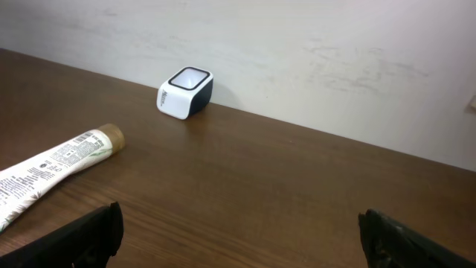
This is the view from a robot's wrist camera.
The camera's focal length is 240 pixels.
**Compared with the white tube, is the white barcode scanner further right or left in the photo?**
right

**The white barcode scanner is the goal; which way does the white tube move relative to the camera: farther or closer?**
farther

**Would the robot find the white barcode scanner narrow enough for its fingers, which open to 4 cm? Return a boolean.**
false

